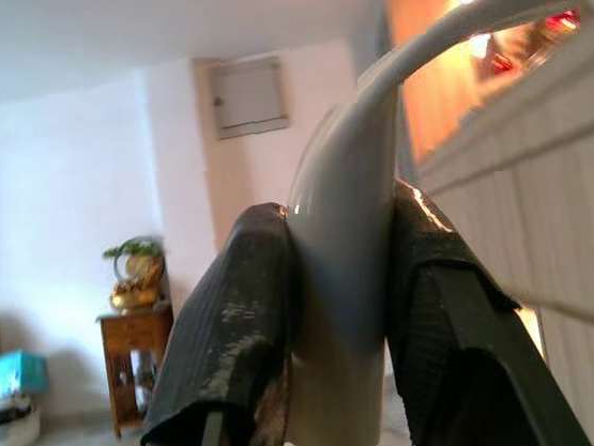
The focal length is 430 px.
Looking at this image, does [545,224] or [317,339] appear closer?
[317,339]

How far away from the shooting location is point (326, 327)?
8.1 cm

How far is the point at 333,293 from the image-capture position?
7.9 centimetres

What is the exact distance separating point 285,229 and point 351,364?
0.030 metres

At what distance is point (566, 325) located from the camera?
81.1cm

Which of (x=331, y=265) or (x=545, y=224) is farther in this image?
(x=545, y=224)

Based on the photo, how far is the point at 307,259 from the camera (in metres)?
0.078

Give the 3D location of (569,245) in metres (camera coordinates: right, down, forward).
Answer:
(0.486, 0.040, 0.775)

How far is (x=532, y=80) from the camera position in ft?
2.697

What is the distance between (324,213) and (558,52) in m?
0.855

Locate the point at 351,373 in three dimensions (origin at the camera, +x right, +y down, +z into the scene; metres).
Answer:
(0.010, 0.029, 0.084)

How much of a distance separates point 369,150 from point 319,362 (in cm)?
4.0

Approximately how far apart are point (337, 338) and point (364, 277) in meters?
0.013

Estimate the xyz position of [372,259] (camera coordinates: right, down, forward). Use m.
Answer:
(0.014, 0.007, 0.079)

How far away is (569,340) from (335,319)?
898 mm

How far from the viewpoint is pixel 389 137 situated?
74 mm

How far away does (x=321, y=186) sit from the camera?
75 mm

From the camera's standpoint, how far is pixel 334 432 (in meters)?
0.086

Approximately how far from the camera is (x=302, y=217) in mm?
76
